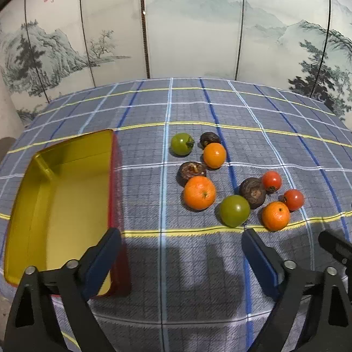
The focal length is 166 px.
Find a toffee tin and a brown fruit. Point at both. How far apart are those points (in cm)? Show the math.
Toffee tin: at (53, 189), depth ~ 22.6 cm
Brown fruit: at (191, 171), depth ~ 21.9 cm
Offset in the image plane ~ 23.7 cm
Depth offset = 22.6 - 21.9 = 0.7 cm
Distance = sqrt(offset in the image plane**2 + depth offset**2) = sqrt(23.7**2 + 0.7**2) = 23.7 cm
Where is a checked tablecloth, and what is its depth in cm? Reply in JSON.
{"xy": [234, 108], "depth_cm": 37.4}
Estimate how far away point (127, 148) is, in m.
0.281
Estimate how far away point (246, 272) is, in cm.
15.7
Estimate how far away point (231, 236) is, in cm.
18.3
